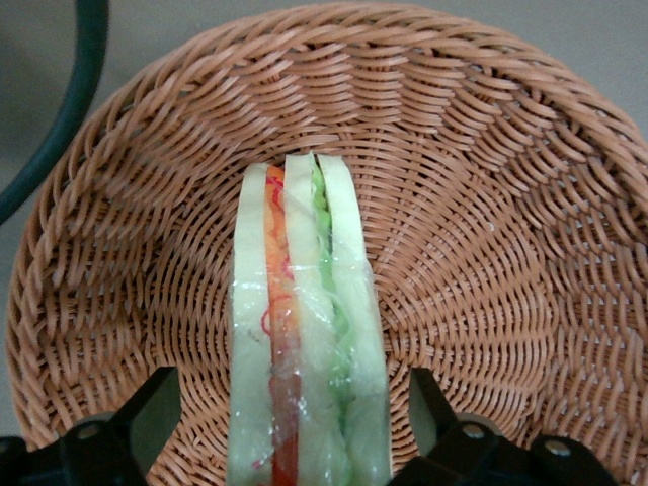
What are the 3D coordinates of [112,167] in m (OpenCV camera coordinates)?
(-0.087, -0.033, 0.159)

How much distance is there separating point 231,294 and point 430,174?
11.1 cm

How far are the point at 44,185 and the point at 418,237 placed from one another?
0.164 meters

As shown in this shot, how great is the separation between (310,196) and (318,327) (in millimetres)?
57

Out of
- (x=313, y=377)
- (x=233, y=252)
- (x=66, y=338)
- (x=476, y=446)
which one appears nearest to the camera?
(x=476, y=446)

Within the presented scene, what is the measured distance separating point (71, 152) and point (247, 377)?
0.113 metres

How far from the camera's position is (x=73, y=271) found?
6.70 inches

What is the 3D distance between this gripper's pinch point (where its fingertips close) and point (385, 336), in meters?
0.057

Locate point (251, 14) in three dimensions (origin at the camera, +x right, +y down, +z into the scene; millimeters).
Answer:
(-37, -116, 194)

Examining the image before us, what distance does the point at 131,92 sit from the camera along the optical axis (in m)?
0.150

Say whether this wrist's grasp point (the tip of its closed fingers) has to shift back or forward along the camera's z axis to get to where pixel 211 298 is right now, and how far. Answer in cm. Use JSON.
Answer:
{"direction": "forward", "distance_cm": 3.9}

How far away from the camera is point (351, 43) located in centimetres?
15.0

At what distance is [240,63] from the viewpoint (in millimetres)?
150

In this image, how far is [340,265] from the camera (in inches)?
5.61

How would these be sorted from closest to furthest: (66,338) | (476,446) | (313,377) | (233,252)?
(476,446), (313,377), (233,252), (66,338)

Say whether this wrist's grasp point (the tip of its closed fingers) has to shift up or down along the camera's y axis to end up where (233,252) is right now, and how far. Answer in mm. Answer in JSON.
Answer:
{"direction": "up", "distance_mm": 51}

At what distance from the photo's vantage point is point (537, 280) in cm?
20.0

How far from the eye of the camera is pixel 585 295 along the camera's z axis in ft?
0.619

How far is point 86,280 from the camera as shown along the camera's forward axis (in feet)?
0.583

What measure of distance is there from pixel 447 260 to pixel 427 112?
0.234 feet

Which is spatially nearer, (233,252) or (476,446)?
(476,446)

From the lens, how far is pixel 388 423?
125mm

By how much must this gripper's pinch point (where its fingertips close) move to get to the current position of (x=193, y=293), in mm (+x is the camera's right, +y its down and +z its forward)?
(-56, -29, 38)

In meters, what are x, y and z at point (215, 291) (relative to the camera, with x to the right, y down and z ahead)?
(-0.058, 0.022, 0.203)

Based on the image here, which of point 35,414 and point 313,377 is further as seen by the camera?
point 35,414

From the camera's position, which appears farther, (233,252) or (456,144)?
(456,144)

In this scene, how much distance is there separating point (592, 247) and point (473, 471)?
0.436ft
